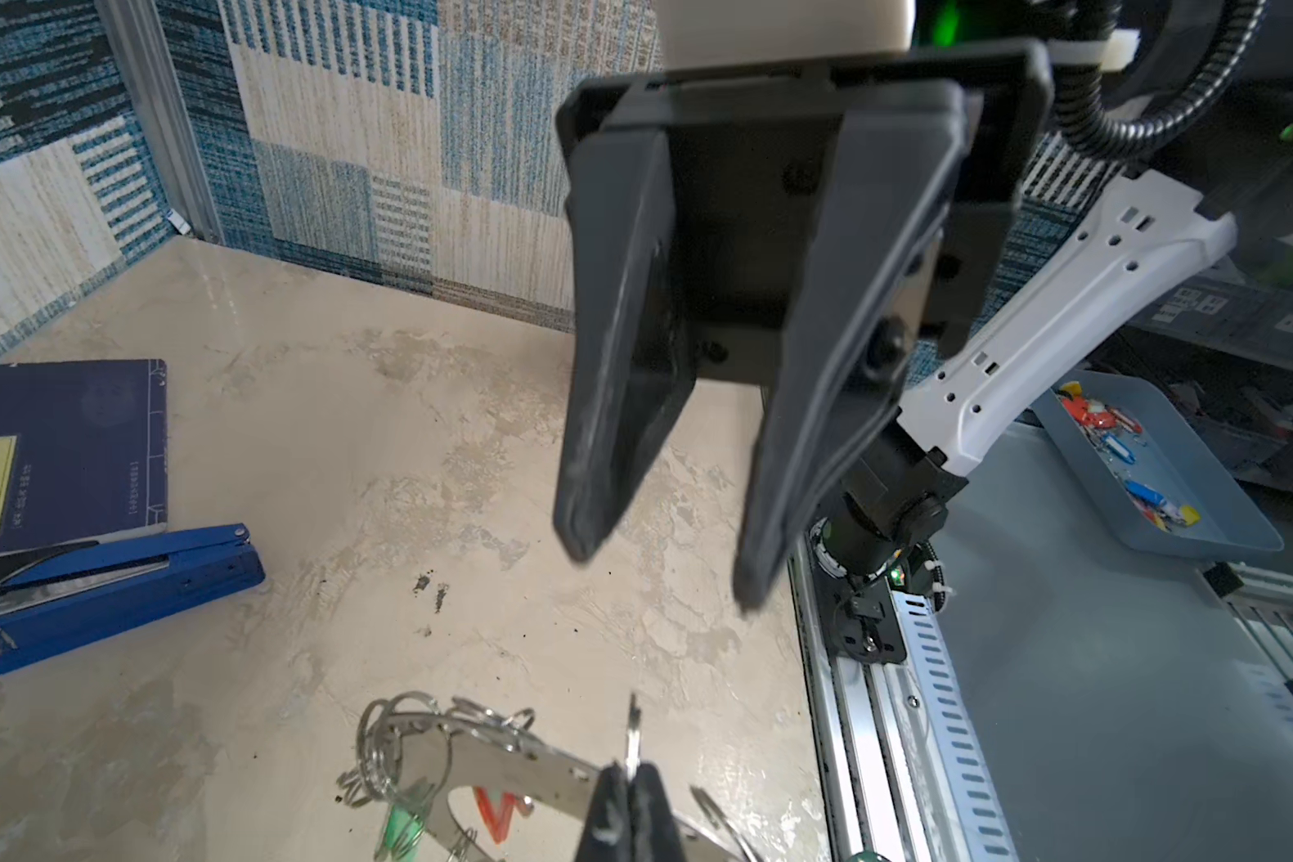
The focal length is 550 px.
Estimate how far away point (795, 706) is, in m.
0.423
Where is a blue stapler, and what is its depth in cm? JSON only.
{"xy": [43, 601], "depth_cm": 32.8}
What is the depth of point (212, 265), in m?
0.618
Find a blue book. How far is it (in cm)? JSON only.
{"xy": [43, 464], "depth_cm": 40.3}
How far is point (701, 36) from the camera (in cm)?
11.7
